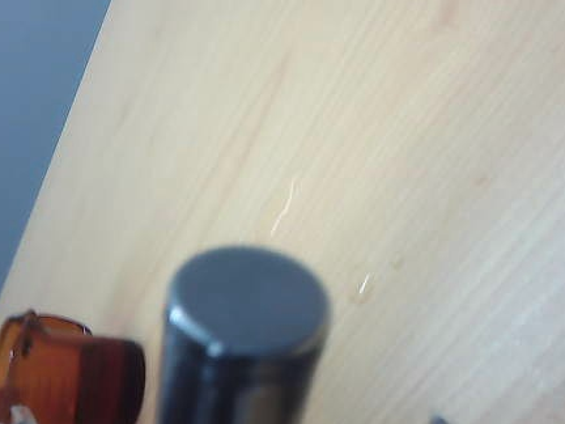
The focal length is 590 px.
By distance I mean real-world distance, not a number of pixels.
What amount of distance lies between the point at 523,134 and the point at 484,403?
61mm

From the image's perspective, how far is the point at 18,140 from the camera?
65.50 inches

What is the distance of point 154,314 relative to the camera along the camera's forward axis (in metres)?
0.301

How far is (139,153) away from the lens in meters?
0.384

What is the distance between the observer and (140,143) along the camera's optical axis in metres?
0.386

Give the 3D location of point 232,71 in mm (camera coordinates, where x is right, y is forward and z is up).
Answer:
(-24, 287, 68)

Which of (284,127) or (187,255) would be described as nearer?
(284,127)

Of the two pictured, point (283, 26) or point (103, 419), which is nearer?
point (283, 26)

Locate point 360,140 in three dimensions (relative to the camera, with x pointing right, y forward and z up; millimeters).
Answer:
(25, 187, 23)

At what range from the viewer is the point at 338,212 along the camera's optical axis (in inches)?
7.44

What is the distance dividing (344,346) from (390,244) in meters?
0.033

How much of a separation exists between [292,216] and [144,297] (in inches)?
5.48

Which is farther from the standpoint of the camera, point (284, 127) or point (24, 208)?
point (24, 208)

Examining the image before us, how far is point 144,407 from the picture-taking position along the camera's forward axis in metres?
0.284

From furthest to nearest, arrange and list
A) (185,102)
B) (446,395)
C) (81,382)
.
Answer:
(185,102)
(81,382)
(446,395)

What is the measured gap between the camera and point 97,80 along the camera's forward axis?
1.774ft

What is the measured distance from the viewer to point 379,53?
0.619 feet

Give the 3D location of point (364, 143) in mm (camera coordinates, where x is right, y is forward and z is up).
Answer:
(26, 186, 22)

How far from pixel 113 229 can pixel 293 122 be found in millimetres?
210

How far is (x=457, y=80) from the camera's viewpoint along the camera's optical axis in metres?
0.157

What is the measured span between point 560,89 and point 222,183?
6.42 inches

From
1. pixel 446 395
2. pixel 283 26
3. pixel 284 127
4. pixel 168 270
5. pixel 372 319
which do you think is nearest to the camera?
pixel 446 395

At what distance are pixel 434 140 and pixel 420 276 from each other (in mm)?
37
